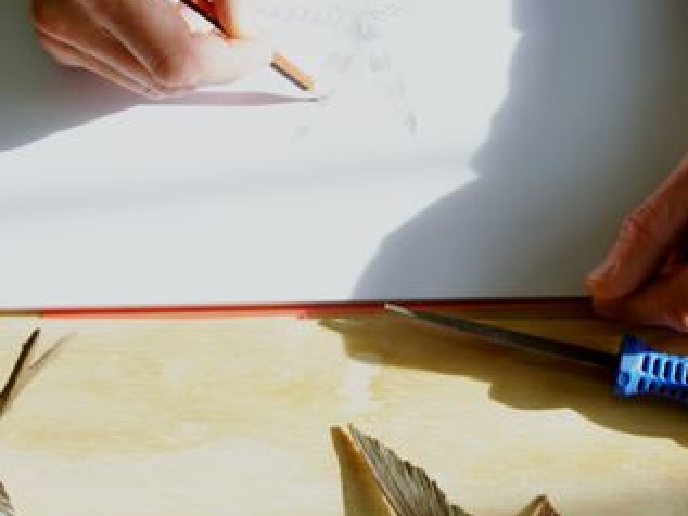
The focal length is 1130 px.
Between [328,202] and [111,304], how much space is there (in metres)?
0.14

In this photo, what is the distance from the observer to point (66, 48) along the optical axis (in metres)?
0.66

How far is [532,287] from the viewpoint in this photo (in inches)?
26.1

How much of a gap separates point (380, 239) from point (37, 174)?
0.67 feet

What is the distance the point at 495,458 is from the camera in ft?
2.05

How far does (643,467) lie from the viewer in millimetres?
627

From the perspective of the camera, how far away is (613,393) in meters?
0.64

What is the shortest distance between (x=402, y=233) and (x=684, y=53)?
219mm

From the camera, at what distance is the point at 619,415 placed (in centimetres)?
64

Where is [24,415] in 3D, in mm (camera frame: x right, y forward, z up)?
(-174, 615, -86)

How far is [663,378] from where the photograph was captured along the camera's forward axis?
0.62 meters

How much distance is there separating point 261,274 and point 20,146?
16cm

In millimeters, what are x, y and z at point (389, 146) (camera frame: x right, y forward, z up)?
(27, 675, 67)

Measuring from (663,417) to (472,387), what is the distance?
0.35 ft

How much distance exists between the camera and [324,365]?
636 millimetres

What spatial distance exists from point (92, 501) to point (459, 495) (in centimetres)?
20

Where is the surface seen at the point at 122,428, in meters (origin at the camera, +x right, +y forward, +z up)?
(-0.12, 0.62, -0.09)

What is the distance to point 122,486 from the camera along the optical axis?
61 centimetres
